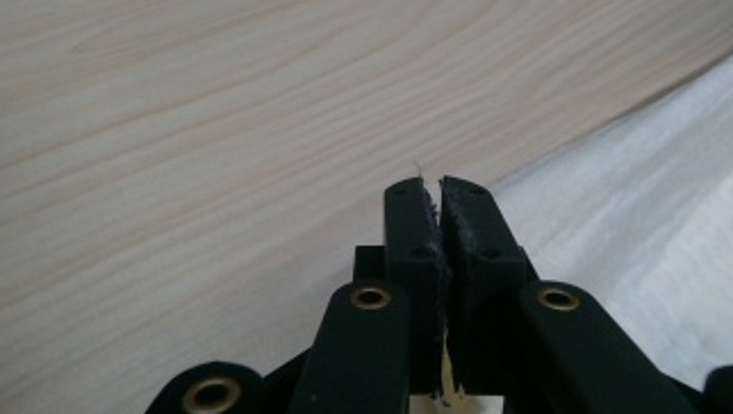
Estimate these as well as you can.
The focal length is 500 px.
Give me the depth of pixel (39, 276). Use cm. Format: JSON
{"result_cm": 15.8}
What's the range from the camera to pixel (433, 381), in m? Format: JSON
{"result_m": 0.082}
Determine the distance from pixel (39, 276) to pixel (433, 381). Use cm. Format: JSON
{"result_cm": 13.6}
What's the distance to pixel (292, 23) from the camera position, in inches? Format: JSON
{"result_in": 9.1}
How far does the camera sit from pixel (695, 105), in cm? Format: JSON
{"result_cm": 20.8}
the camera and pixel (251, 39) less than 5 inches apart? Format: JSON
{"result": false}
